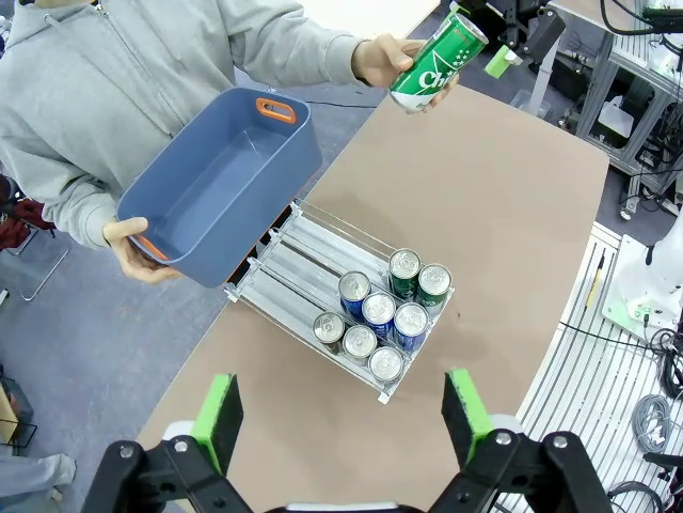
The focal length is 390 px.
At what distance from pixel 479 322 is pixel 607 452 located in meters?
0.47

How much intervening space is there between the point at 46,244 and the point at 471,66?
3089 mm

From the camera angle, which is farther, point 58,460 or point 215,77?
point 58,460

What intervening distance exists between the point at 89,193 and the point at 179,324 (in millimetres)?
1304

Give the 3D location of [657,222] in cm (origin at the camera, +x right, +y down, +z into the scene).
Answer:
(173.7, -20.3, 160.6)

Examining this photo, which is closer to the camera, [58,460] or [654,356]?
[654,356]

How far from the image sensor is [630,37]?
117.7cm

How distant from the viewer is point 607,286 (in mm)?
800

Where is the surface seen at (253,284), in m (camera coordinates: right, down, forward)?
(-0.185, 0.052, 0.770)

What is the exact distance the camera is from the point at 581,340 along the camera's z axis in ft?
2.50

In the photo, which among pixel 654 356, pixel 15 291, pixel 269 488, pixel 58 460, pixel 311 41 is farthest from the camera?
pixel 15 291

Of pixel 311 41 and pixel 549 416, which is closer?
pixel 311 41

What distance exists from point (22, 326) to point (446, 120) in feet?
8.65

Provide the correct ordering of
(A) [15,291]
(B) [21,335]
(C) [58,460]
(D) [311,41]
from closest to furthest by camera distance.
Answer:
(D) [311,41] → (C) [58,460] → (B) [21,335] → (A) [15,291]

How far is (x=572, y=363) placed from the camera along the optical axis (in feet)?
2.45

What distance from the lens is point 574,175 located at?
783mm

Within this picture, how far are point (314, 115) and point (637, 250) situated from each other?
187.5 centimetres

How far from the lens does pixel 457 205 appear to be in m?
0.79

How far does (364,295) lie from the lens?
1.933ft

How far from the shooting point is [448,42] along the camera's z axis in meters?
0.36

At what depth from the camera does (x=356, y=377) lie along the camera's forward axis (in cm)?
67.6

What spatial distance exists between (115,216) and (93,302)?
5.602 ft

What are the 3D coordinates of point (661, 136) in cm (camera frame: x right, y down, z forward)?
(171.0, -66.3, 147.7)
